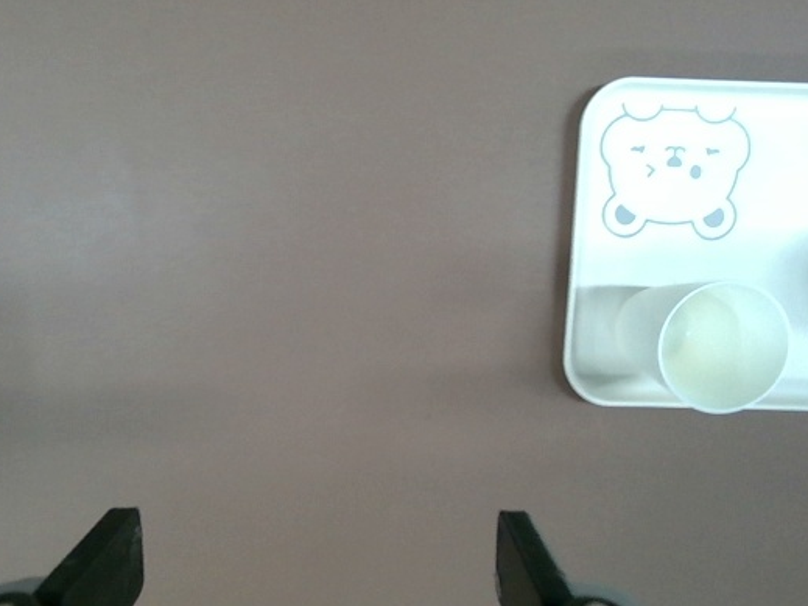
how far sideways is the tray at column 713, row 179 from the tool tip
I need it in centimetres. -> 25.5 centimetres right, approximately.
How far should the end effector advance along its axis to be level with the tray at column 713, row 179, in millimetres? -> 259 millimetres along the approach axis.
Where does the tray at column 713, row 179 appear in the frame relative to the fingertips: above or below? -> In the frame, the tray at column 713, row 179 is above the fingertips.
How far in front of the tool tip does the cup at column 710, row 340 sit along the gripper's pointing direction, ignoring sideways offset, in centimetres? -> Still 24.7 centimetres.
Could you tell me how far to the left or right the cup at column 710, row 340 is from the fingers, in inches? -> Close to 9.9 inches right.
